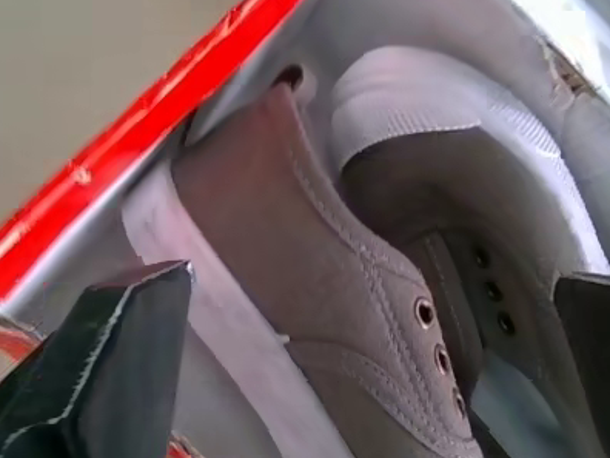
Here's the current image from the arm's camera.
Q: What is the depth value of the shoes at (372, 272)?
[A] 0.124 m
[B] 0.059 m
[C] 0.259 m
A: [A] 0.124 m
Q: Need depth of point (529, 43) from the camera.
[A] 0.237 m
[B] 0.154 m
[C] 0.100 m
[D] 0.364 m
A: [B] 0.154 m
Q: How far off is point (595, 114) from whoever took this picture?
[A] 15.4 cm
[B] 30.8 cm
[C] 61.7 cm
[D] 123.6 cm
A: [A] 15.4 cm
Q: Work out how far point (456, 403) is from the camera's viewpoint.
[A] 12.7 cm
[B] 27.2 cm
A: [A] 12.7 cm
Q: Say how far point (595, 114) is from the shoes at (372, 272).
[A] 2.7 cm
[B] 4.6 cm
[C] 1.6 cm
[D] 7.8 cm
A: [D] 7.8 cm
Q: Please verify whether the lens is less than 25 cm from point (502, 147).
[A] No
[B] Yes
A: [B] Yes
